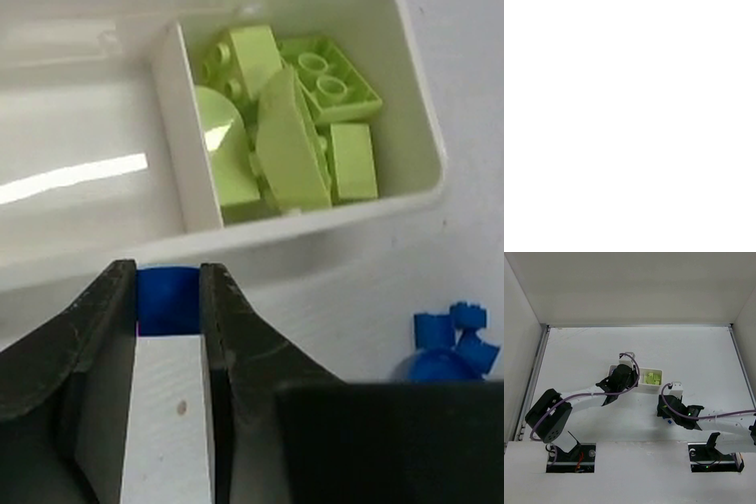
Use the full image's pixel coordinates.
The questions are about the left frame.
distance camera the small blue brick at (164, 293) Somewhere near 141 mm.
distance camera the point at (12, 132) Somewhere near 237 mm.
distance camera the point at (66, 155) Somewhere near 245 mm.
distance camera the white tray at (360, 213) Somewhere near 227 mm.
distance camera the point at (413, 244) Somewhere near 312 mm.
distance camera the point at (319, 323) Somewhere near 286 mm.
